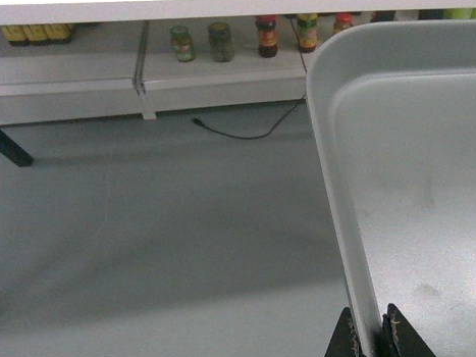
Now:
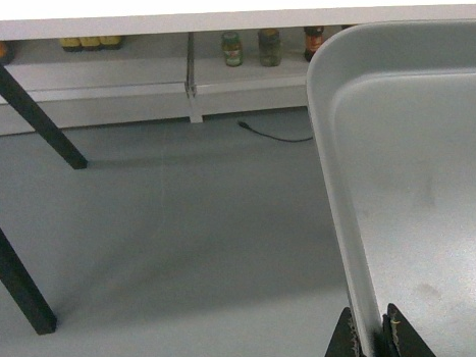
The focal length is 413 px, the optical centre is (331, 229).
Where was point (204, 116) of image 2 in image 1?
[157, 113]
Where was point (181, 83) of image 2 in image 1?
[129, 79]
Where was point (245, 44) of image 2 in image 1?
[195, 39]
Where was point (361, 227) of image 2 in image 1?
moved
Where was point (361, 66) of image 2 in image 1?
moved
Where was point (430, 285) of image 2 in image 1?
moved
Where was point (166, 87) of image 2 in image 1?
[113, 83]
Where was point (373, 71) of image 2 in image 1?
moved
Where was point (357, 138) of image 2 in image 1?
moved
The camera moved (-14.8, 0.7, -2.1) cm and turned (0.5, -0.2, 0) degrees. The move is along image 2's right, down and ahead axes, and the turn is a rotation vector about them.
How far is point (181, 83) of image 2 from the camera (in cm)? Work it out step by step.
Match in image 1: (129, 79)
Lens distortion: small
Corrected for the turn = (129, 79) rotated by (-0.5, 0.2, 0) degrees = (131, 83)
Parallax in x = 131 - 181 = -50 px
Pixels from centre = 131 - 331 = -200 px
Depth = (focal length * move right - pixels from centre * move ahead) / parallax = (413 * (-14.8) - (-200) * (-2.1)) / (-50) = (-6112.4 - 420) / (-50) = -6532.4 / (-50) = 130.6 cm
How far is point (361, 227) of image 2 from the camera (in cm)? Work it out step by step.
Match in image 1: it moved, so can't triangulate
Depth by eye ≈ 11.6 cm
